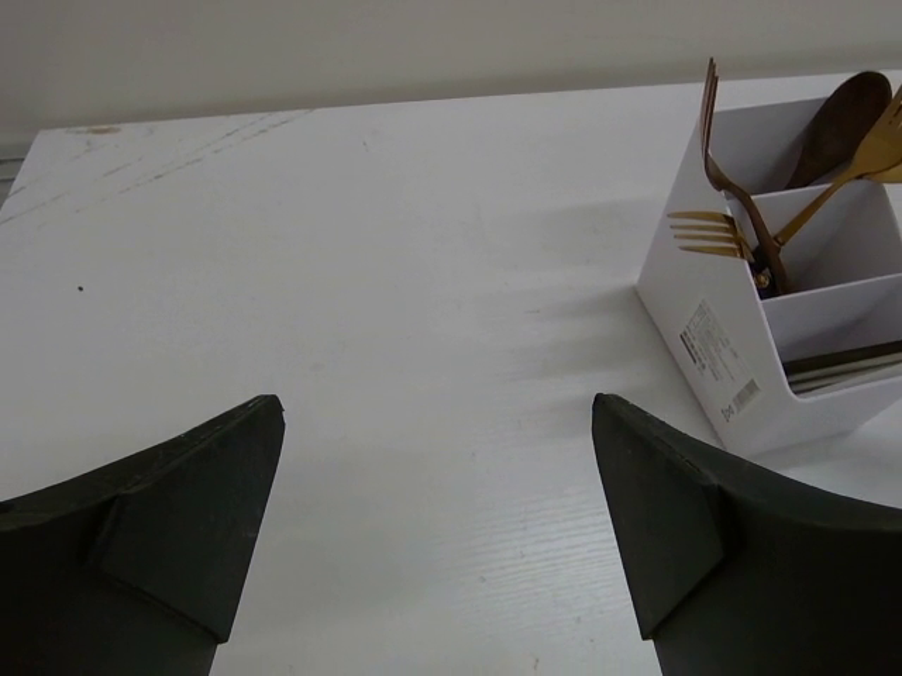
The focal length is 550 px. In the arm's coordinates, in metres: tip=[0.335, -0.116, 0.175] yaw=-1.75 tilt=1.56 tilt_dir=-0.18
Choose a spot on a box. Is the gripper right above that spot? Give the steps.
Box: pixel (730, 338)
Where the gripper would land: (438, 580)
Offset right in the image: about 0.157 m
Offset up in the image: about 0.107 m
Image right, in the arm's axes = (cos(yaw), sin(yaw)) = (cos(-1.75), sin(-1.75)) = (-0.178, -0.984)
Image up, in the arm's axes = (-sin(yaw), cos(yaw)) = (0.984, -0.178)
Move = offset right * image right + offset up * image up = 0.157 * (-0.178, -0.984) + 0.107 * (0.984, -0.178) = (0.077, -0.174) m
Goal = tip + move = (0.335, -0.116) + (0.077, -0.174) = (0.412, -0.290) m
Distance to move = sqrt(0.077^2 + (-0.174)^2) = 0.190 m
Lined up (within 0.02 m)? 0.190 >= 0.02, so no
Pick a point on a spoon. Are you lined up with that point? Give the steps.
Spoon: pixel (847, 116)
Where the gripper would land: (438, 580)
Offset right in the image: about 0.218 m
Offset up in the image: about 0.198 m
Image right, in the arm's axes = (cos(yaw), sin(yaw)) = (cos(-1.75), sin(-1.75)) = (-0.178, -0.984)
Image up, in the arm's axes = (-sin(yaw), cos(yaw)) = (0.984, -0.178)
Move = offset right * image right + offset up * image up = 0.218 * (-0.178, -0.984) + 0.198 * (0.984, -0.178) = (0.156, -0.250) m
Goal = tip + move = (0.335, -0.116) + (0.156, -0.250) = (0.491, -0.366) m
Distance to move = sqrt(0.156^2 + (-0.250)^2) = 0.295 m
Lined up (within 0.02 m)? 0.295 >= 0.02, so no
